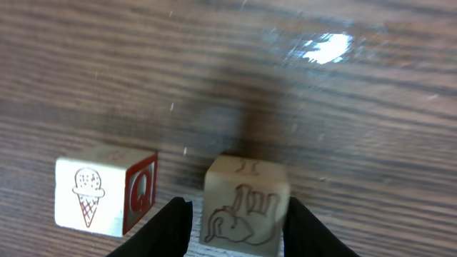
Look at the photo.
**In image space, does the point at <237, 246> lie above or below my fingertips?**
The point at <237, 246> appears below the fingertips in the photo.

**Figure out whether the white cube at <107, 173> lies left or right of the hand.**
It's left for the white cube at <107, 173>.

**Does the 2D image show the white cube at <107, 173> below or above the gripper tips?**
The white cube at <107, 173> appears above the gripper tips in the 2D image.

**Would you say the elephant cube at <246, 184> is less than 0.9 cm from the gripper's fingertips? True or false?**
False

